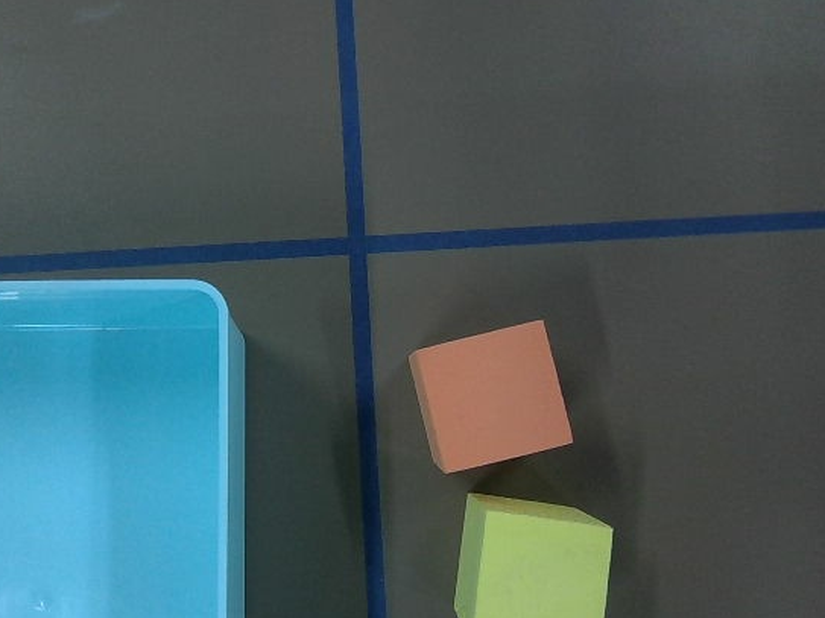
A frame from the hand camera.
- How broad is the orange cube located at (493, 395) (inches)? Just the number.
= 2.6
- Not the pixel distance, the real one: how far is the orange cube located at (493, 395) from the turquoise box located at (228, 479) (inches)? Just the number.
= 5.1
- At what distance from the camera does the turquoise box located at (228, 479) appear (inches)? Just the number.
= 12.1
